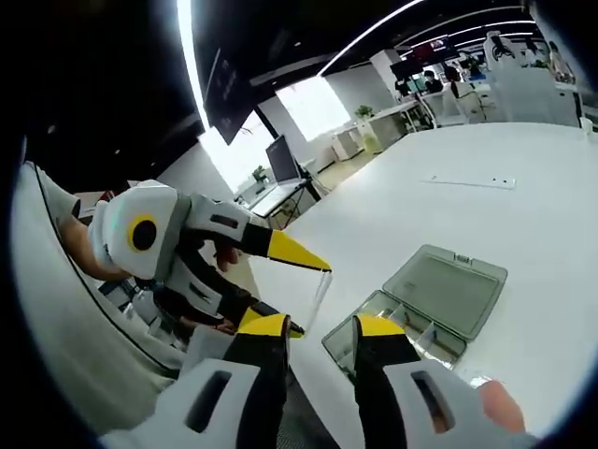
> The point at column 329, row 60 — depth?
12.3 feet
> Using depth, how far is the point at column 269, row 82 from the point at column 334, row 154?
8.3 feet
> In this image, is the point at column 309, row 304 over 2 feet away from the camera? Yes or no?
no
> how far away is the point at column 269, row 82 from the camera in this shot
11.6 feet
> How far into the scene is the point at column 331, row 166, counting from the camera?
16.5 feet
> I want to know how far the point at column 334, row 154 is from the camera.
16.1 feet
> What's the range from the camera to the point at column 439, row 345?
0.6 feet
